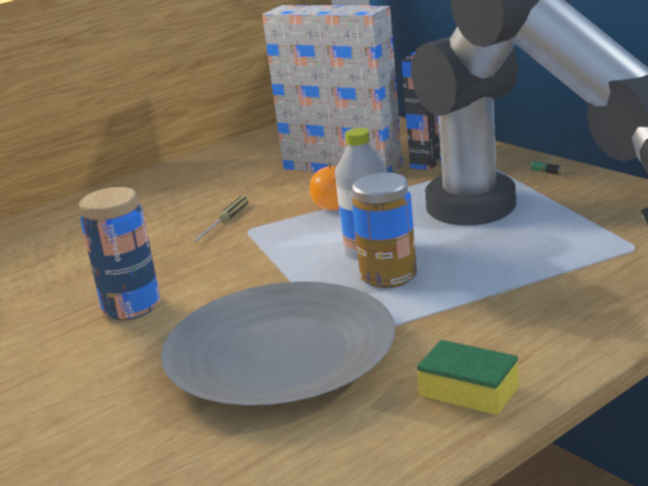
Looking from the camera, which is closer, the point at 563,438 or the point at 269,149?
the point at 269,149

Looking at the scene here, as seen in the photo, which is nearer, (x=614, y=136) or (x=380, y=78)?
(x=614, y=136)

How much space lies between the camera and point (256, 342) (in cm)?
111.8

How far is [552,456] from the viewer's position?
194.8 centimetres

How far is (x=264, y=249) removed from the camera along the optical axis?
4.429ft

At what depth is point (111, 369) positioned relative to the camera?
1.114 metres

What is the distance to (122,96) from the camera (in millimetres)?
1642

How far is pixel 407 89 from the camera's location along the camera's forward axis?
1510 millimetres

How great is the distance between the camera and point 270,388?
103.1cm

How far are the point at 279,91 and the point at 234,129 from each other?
0.847 ft

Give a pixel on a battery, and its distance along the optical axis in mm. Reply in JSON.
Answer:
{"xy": [547, 168], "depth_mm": 1480}

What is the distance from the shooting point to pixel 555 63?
1.171 metres

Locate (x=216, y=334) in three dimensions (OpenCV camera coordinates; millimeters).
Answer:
(-124, 106, 1137)

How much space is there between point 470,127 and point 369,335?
0.368 meters

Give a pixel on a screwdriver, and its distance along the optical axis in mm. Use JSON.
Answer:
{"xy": [229, 213], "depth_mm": 1453}

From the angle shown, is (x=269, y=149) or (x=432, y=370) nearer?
(x=432, y=370)

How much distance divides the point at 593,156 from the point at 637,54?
200 millimetres

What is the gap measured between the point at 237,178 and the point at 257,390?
642 mm

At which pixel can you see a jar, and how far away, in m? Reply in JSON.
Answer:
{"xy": [384, 230], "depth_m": 1.169}

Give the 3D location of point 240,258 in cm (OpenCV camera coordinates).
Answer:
(-11.3, 2.1, 133.7)
